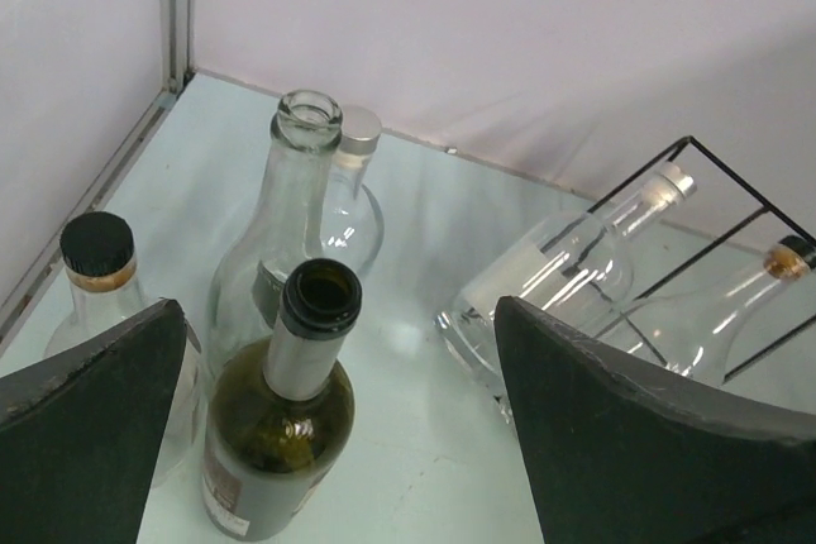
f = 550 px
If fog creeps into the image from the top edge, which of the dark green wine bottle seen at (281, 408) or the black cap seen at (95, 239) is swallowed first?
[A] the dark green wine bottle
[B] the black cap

[B] the black cap

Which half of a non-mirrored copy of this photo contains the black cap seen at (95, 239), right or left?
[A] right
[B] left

[B] left

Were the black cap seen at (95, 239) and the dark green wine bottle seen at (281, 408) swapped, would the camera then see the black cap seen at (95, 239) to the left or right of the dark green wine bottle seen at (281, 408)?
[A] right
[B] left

[A] right

